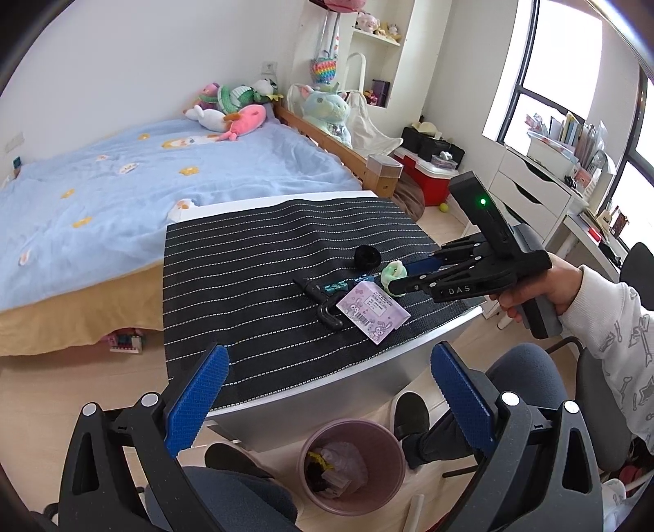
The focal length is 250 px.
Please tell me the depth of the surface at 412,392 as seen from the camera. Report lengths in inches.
27in
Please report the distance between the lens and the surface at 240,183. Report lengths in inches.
22in
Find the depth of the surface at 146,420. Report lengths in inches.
2in
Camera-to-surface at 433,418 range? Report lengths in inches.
26in
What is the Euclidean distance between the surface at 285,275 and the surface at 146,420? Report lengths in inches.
10in
